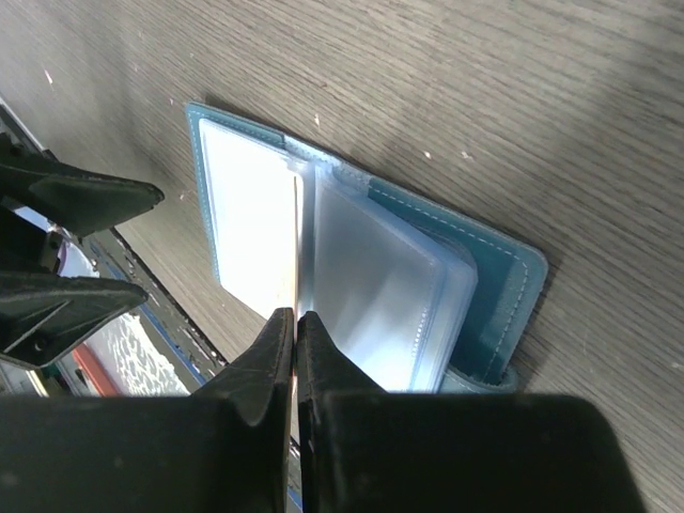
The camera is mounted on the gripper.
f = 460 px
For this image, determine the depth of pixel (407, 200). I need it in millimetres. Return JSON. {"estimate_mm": 143}
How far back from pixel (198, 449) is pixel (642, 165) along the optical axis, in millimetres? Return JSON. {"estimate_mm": 68}
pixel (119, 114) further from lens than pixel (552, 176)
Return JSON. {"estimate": true}
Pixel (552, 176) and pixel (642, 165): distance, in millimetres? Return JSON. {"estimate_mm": 18}
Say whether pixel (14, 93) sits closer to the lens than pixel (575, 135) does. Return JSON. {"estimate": false}
